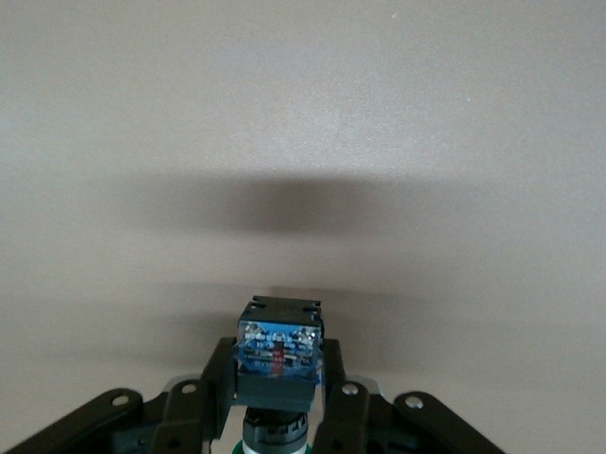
Let me know the depth of the spot at (311, 138). (Unit: meters)
0.184m

Where along the depth axis is the button located at (278, 355), counting from the camera? (Unit: meters)
0.144m

How far does the camera sit from the spot at (56, 288)? (Unit: meters)
0.202m

Estimate the camera's range to the spot at (447, 26). (Unit: meters)
0.174m

How far from the camera would you say the spot at (126, 361) is? (Unit: meters)
0.207m

In this picture, how far from the camera is the spot at (488, 35)? (Unit: meters)
0.173m

